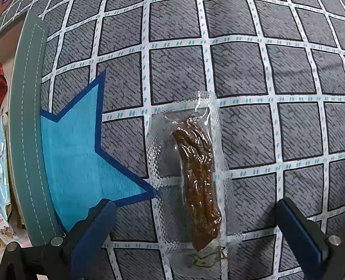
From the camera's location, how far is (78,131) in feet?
0.699

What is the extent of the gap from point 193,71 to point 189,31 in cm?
5.6

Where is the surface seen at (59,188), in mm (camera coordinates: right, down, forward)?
(-152, 62, 214)

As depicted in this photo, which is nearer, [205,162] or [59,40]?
[205,162]

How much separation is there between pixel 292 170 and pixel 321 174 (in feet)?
0.159

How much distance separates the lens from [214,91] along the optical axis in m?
0.199

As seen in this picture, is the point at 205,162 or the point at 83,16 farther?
the point at 83,16

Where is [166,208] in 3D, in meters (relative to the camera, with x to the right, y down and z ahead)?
(-0.008, 0.076, 0.199)

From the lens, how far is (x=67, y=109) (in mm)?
215

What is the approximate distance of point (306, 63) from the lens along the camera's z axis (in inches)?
7.43

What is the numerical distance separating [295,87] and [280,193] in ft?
0.433

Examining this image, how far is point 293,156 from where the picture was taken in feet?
0.621

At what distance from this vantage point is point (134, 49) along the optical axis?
0.682 feet

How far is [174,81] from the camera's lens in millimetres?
205

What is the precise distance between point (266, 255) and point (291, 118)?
0.178 metres

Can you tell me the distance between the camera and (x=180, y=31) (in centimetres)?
20.4
